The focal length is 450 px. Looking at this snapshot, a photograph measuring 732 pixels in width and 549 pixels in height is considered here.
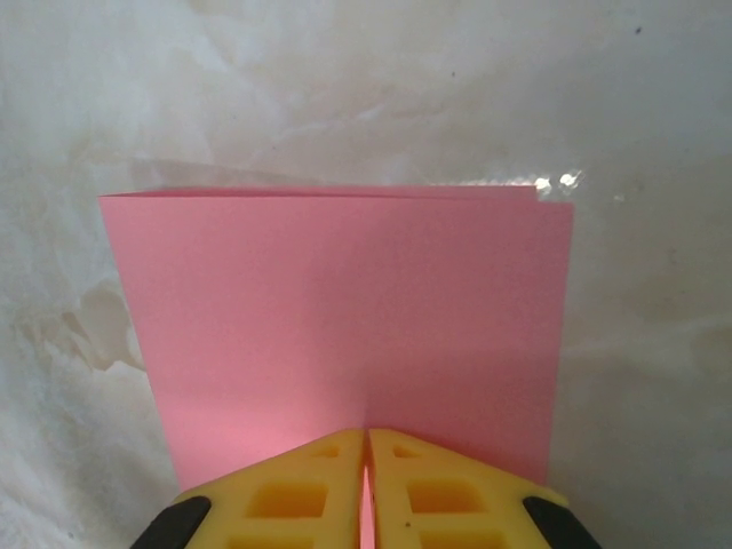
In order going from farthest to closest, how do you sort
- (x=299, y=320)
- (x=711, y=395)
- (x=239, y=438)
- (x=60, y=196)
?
(x=60, y=196) > (x=239, y=438) > (x=299, y=320) > (x=711, y=395)

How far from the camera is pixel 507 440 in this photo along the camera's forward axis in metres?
0.08

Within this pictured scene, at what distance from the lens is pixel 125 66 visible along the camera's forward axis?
10.2 centimetres

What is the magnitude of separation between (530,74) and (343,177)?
0.113ft

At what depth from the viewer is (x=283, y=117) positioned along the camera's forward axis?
0.08m

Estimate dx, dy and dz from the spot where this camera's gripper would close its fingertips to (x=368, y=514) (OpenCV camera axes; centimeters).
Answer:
(0.0, 1.4, 0.1)

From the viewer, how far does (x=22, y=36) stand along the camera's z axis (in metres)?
0.12

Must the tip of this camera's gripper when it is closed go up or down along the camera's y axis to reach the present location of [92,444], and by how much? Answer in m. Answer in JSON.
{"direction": "down", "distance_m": 0.025}

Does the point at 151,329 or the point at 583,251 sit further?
the point at 151,329

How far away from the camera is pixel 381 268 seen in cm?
7.7

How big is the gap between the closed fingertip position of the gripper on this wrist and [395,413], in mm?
13

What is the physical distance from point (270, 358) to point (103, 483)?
0.402 ft

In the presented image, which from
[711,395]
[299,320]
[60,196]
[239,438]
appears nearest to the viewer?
[711,395]

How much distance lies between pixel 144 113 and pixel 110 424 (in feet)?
0.35

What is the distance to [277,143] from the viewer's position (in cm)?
8.6

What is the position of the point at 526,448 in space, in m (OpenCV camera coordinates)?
(0.027, 0.029, 0.076)

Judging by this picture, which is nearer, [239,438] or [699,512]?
[699,512]

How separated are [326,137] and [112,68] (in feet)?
0.20

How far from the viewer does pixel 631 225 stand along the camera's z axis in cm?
6.0

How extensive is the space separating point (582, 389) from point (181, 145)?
93 millimetres

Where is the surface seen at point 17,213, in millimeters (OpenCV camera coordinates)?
(-114, -22, 145)

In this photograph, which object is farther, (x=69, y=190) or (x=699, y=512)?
(x=69, y=190)

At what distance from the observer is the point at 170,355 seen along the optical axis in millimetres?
108

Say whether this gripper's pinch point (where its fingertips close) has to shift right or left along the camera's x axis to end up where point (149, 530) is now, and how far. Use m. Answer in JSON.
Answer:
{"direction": "left", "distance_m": 0.028}

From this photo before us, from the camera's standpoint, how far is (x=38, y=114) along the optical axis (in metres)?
0.12

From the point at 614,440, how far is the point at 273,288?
64mm

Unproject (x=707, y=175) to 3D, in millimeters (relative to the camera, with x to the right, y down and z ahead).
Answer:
(42, -13, 55)
